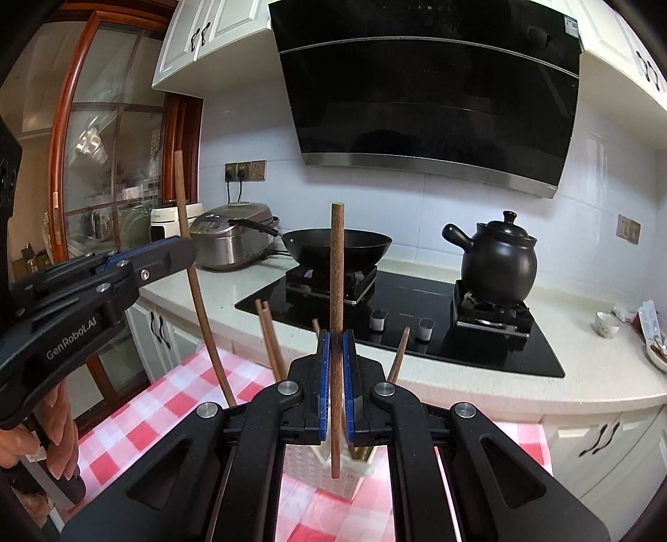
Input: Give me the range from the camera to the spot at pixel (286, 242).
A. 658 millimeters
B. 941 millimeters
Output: A
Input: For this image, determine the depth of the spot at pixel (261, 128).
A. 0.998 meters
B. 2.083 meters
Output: A
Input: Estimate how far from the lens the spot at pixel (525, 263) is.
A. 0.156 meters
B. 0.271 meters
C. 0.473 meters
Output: C
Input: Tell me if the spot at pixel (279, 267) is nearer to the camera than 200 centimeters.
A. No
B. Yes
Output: B
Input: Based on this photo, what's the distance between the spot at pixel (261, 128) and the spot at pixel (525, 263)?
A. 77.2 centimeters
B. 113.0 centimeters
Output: B
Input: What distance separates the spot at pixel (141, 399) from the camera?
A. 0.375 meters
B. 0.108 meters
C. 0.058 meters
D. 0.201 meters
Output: A
